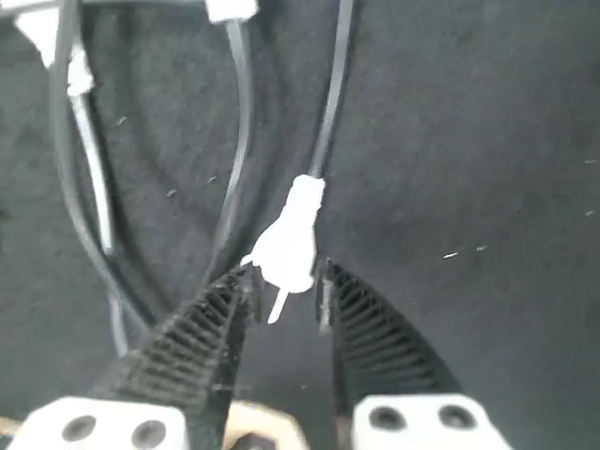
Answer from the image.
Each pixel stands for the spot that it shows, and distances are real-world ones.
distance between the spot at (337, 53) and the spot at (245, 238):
7.1 cm.
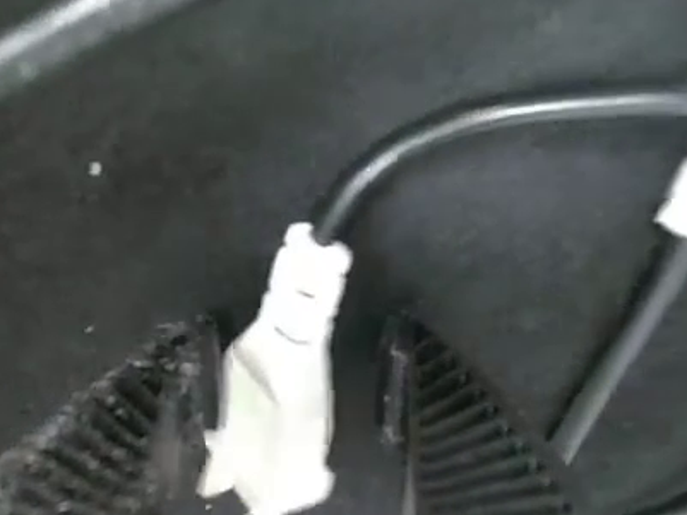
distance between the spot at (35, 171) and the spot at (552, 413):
9.2 cm.
